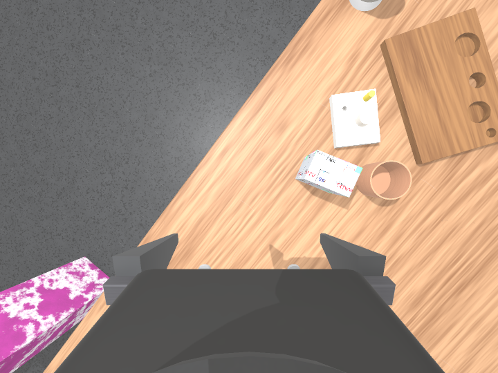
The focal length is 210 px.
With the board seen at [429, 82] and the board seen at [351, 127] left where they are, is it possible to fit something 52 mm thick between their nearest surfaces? No
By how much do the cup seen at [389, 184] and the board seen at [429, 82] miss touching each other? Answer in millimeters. Roughly 40 mm
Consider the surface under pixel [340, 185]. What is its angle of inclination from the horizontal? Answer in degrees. Roughly 0°
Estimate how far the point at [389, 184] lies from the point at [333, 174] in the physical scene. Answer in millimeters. Roughly 130 mm
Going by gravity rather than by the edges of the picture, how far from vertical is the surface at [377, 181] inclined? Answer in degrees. Roughly 90°
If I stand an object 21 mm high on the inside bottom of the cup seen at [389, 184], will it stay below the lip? Yes
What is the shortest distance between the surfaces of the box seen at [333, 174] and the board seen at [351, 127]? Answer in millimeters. Roughly 29 mm
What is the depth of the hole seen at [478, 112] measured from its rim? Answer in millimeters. Roughly 9 mm
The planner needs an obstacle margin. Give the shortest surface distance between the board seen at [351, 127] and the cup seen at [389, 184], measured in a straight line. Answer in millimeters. Roughly 28 mm
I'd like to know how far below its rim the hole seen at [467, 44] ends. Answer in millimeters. Roughly 7 mm
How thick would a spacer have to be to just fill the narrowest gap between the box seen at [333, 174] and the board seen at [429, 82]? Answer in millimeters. Roughly 107 mm
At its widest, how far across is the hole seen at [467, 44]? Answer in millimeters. Roughly 32 mm
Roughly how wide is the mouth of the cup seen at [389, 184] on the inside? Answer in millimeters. Roughly 46 mm
